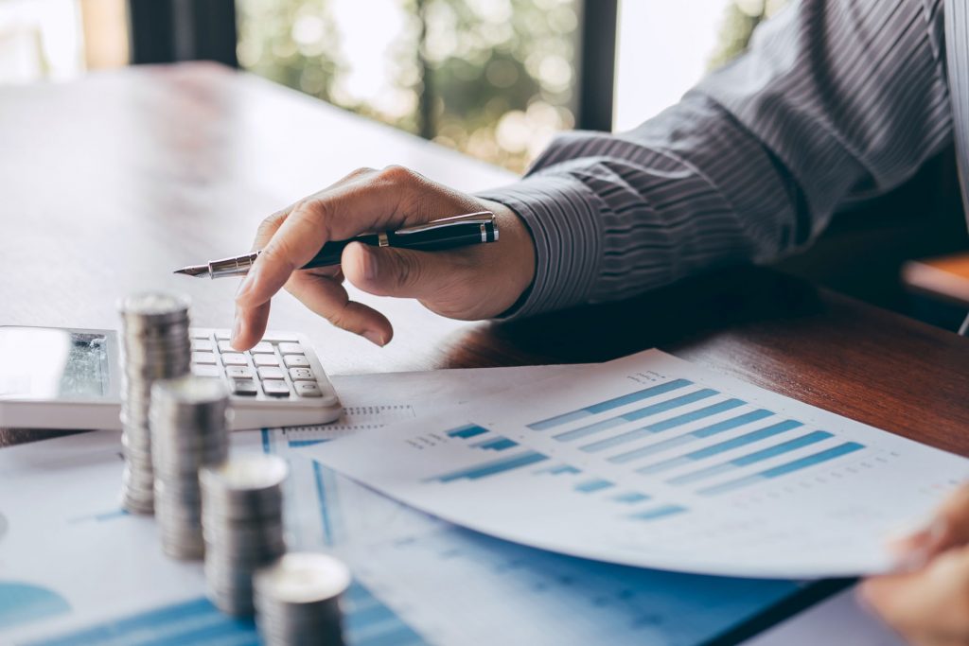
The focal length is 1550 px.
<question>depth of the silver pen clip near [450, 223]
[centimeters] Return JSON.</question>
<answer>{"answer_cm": 63.2}</answer>
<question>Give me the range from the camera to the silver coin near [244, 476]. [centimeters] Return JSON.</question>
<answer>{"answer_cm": 44.9}</answer>
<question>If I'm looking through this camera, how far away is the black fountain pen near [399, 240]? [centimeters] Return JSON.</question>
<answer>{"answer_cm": 62.4}</answer>
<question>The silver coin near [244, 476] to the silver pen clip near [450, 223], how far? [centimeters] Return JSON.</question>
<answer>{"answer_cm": 20.9}</answer>
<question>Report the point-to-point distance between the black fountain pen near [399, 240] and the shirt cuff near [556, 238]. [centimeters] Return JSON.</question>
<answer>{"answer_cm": 8.8}</answer>
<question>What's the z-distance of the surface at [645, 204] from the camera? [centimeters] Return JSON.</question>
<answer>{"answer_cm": 72.9}</answer>
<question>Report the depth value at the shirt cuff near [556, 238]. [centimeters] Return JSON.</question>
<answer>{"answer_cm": 68.2}</answer>
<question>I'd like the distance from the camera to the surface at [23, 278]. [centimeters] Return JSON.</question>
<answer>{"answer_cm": 72.8}</answer>
